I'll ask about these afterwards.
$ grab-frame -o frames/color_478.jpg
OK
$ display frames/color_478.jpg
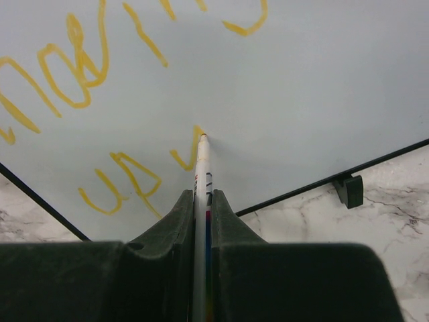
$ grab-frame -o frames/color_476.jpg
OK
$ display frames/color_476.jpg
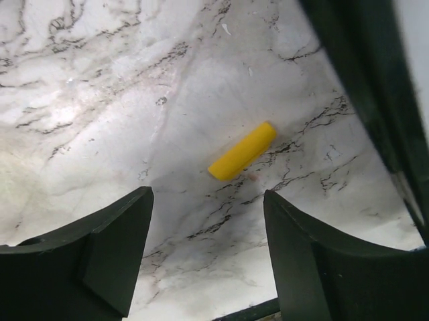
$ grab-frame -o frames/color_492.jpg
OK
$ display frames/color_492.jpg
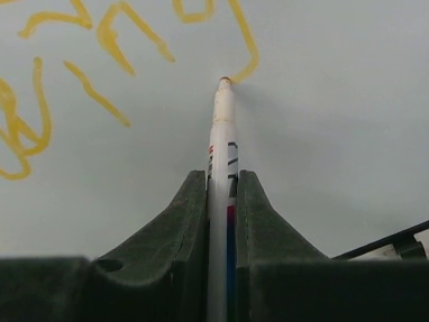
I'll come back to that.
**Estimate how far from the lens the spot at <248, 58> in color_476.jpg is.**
0.142 m

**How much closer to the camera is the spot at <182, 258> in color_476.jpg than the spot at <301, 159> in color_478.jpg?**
0.033 m

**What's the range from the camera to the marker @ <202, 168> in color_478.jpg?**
0.154 m

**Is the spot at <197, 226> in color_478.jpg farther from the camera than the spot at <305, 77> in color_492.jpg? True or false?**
false

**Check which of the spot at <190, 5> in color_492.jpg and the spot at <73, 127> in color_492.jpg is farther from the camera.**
the spot at <73, 127> in color_492.jpg

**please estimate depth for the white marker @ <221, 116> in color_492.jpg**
0.162 m

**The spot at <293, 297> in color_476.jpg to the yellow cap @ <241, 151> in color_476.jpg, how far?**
0.083 m

